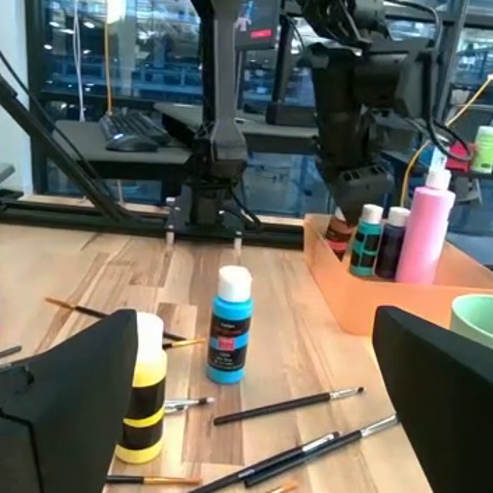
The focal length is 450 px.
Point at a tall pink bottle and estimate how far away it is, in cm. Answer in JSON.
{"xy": [433, 199], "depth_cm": 57.4}
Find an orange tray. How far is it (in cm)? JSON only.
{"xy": [354, 293], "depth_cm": 47.6}
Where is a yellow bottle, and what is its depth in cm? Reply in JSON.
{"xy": [138, 446], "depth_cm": 29.8}
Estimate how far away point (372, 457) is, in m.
0.328
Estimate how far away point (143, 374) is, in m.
0.278
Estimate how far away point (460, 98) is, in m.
3.419
